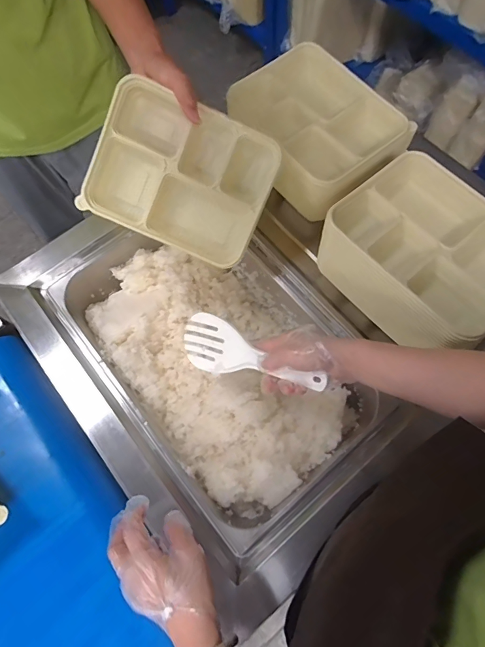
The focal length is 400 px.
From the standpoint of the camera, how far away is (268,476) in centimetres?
58.0

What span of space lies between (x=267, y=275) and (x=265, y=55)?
4.854 feet

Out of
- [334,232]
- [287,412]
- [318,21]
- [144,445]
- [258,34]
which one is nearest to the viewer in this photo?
[334,232]

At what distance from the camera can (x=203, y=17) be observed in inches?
71.99

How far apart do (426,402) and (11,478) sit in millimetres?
537

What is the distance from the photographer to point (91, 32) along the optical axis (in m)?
0.67

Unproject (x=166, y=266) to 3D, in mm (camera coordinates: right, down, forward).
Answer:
(-140, -105, 741)

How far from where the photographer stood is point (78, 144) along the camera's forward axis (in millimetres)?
783

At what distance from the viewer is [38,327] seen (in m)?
0.65

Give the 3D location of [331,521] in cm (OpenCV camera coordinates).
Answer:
(15.8, 35.5, 72.0)

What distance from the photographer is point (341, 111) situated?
0.70 metres

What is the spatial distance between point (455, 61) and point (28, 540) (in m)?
1.52

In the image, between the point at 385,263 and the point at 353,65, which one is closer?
the point at 385,263

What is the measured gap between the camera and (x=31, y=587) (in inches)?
19.61

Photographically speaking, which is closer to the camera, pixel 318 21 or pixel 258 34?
pixel 318 21

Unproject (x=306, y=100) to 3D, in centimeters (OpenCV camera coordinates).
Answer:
(11.6, -40.2, 72.5)

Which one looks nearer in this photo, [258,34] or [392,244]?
[392,244]

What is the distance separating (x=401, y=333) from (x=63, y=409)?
0.51 meters

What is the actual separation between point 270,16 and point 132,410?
1663 millimetres

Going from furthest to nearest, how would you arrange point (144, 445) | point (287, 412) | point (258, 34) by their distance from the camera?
1. point (258, 34)
2. point (287, 412)
3. point (144, 445)

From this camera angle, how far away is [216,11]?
1763mm

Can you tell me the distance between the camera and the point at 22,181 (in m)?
0.84

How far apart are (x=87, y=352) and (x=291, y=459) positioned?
0.36 m
